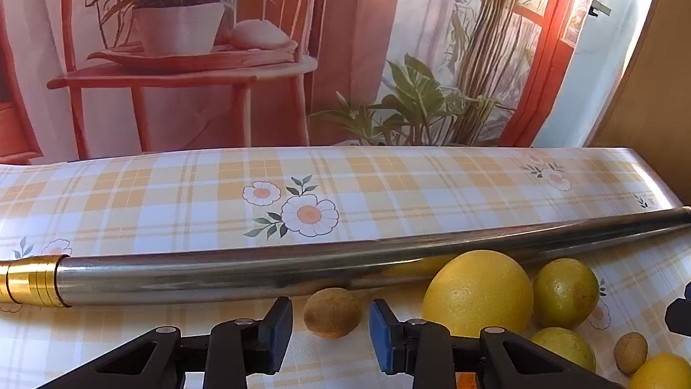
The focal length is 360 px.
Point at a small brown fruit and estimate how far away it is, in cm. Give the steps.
Position in the image: (331, 311)
Edge pixels: (303, 313), (361, 313)
Apparent span = 361 - 303 = 58 px
Real span ≈ 2.9 cm
Distance from the camera = focal length × real span / apparent span = 360 × 2.9 / 58 = 18.0 cm
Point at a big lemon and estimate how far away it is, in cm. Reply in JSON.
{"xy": [482, 289], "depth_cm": 15.1}
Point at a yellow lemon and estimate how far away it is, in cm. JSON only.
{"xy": [561, 341], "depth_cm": 14.0}
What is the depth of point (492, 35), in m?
0.503
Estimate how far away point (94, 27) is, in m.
0.396
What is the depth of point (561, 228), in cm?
22.2
